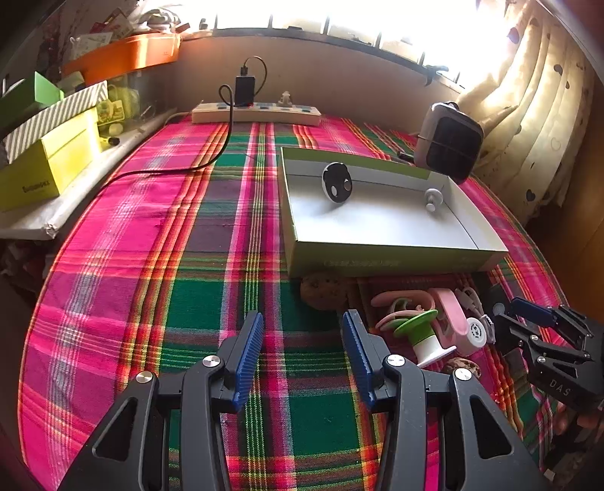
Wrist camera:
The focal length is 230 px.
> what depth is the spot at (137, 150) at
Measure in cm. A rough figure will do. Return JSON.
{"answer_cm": 27}
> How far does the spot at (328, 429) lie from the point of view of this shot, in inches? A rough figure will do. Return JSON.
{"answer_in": 4}
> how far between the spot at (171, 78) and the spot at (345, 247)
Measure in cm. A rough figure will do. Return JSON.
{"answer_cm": 63}
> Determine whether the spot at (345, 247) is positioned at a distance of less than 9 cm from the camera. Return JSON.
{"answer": false}
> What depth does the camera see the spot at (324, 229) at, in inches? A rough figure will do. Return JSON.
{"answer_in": 8}
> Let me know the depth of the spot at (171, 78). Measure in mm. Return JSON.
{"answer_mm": 395}
